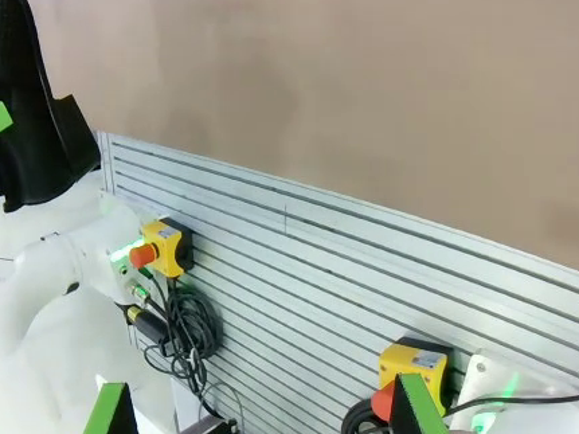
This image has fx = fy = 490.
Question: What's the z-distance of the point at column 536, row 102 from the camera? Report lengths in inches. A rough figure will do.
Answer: About 11 in from the camera.

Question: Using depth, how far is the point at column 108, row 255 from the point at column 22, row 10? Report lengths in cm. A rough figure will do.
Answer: Roughly 59 cm.

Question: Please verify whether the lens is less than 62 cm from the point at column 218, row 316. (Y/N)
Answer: N.

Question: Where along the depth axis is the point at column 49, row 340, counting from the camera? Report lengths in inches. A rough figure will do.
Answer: The point at column 49, row 340 sits about 73 in away.

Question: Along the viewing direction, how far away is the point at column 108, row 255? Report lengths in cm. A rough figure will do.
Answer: Roughly 85 cm.

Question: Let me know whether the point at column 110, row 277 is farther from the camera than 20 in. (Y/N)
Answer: Y.

